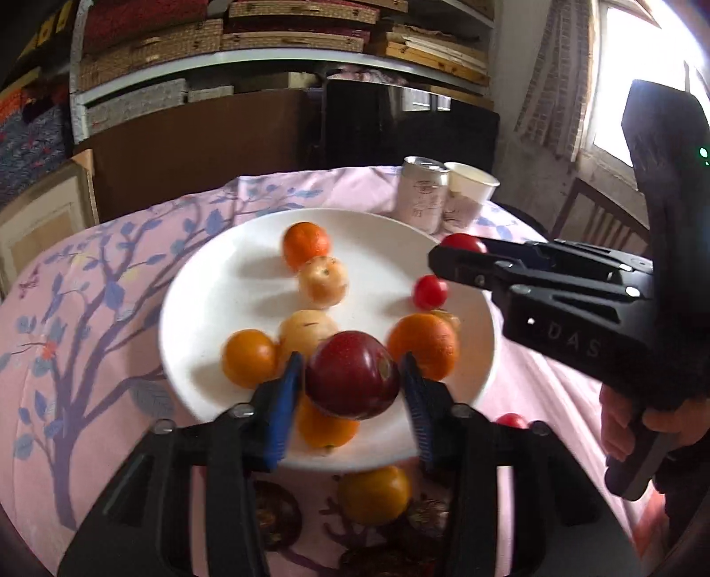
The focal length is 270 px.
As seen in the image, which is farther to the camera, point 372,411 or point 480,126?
point 480,126

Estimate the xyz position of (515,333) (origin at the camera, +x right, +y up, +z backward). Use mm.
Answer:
(53, -13, -76)

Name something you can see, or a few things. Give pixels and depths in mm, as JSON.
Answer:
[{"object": "small red tomato", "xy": [429, 291], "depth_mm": 218}, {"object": "white plate", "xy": [213, 283], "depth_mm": 214}, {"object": "dark red apple", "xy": [352, 375], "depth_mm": 98}, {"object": "orange fruit", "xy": [374, 495], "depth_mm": 101}]

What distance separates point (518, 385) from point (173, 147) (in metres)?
1.060

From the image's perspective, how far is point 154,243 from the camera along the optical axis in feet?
0.890

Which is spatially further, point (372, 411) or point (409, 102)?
point (409, 102)

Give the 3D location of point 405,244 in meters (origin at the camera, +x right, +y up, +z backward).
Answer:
(0.057, 0.050, -0.277)

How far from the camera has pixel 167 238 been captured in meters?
0.281

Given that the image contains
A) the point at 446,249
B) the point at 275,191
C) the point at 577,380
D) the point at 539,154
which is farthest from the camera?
the point at 539,154

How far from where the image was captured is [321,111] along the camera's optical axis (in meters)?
0.856

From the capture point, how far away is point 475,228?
0.359 meters

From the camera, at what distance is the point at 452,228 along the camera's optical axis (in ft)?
1.132

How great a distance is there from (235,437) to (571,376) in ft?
0.905

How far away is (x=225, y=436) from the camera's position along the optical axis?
6.3 cm

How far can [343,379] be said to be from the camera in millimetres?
97

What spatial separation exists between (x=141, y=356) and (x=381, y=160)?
1.053m

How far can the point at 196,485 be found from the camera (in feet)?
0.365

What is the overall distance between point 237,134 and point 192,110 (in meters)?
0.196
